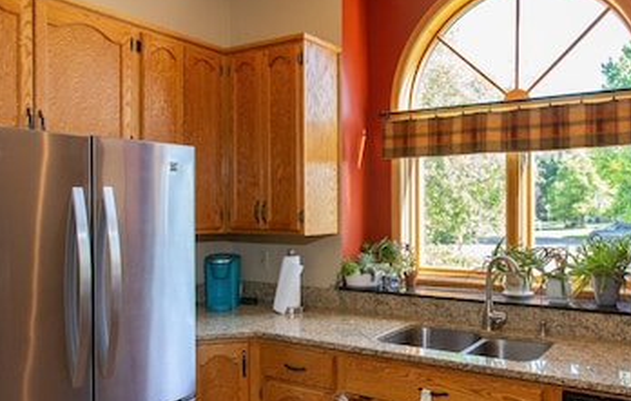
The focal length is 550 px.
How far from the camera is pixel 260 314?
3112mm

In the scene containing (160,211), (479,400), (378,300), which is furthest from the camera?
(378,300)

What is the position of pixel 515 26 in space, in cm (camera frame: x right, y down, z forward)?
(109, -95, 293)

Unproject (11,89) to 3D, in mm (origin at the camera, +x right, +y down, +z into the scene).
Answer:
(-1156, -417, 2469)

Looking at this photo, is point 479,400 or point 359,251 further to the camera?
point 359,251

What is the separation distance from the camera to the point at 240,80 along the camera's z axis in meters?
3.33

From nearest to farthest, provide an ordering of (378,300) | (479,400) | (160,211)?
(479,400)
(160,211)
(378,300)

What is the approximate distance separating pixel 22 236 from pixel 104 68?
1.11 meters

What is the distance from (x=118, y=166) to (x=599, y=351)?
1987 millimetres

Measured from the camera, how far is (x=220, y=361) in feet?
8.67

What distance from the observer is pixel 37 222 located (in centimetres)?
198

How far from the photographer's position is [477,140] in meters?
2.88

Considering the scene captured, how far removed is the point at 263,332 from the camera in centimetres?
263

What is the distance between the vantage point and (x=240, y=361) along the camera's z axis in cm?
267

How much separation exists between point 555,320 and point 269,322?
4.71 ft

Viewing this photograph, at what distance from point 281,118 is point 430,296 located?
125 centimetres

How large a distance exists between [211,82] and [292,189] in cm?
80

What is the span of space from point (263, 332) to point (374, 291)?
2.28 ft

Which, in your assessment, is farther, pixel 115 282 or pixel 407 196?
pixel 407 196

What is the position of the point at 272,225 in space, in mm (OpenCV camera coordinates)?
(-218, 149, 3141)

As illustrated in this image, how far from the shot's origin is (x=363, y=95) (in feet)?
11.2

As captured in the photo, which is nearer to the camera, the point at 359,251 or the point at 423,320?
the point at 423,320

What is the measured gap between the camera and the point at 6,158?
1933mm
